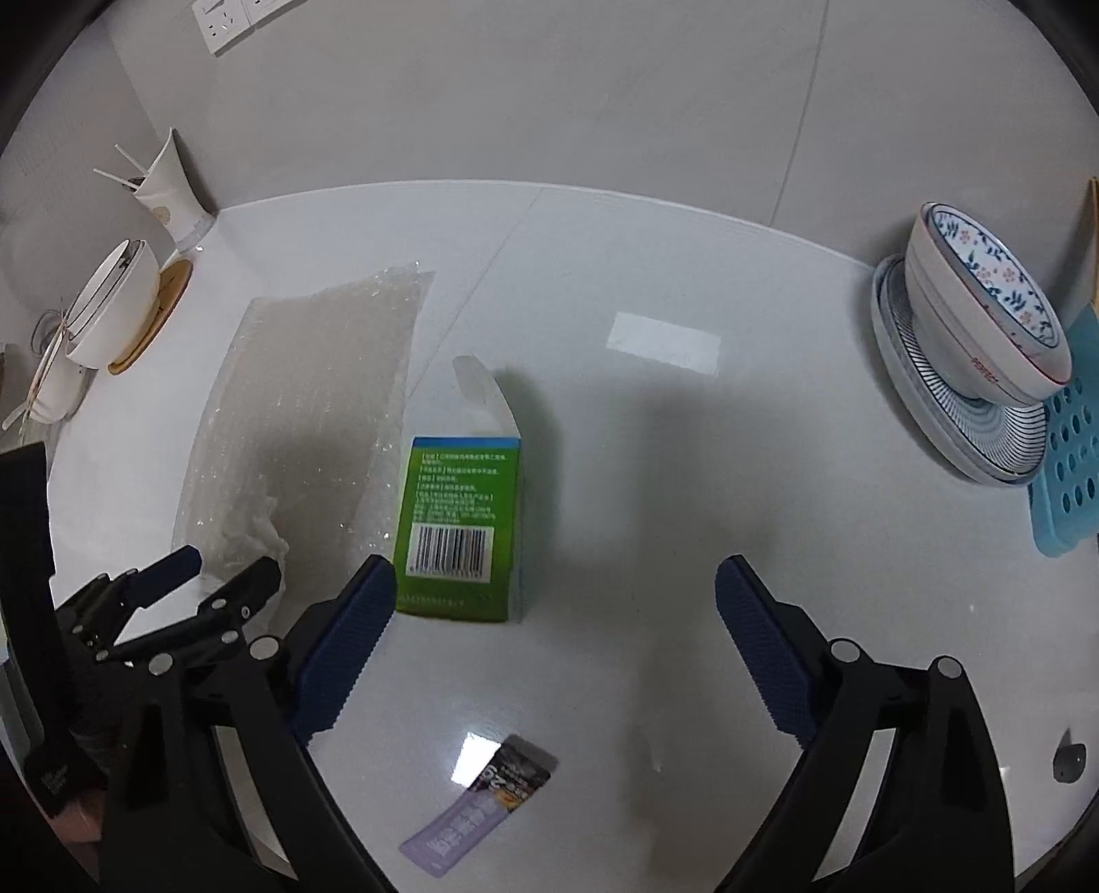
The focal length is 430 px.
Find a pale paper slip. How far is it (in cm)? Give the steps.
Pixel: (663, 344)
Edge pixels: (611, 328), (720, 357)
Size in pixels = √((720 − 611)² + (357 − 328)²) = 113 px
True size ≈ 6.8 cm
Depth = focal length × true size ÷ size in pixels = 430 × 6.8 ÷ 113 = 25.9 cm
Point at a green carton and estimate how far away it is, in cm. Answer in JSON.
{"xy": [457, 523], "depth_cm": 15.6}
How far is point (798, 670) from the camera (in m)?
0.06
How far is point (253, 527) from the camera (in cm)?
21.2
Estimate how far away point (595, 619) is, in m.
0.18
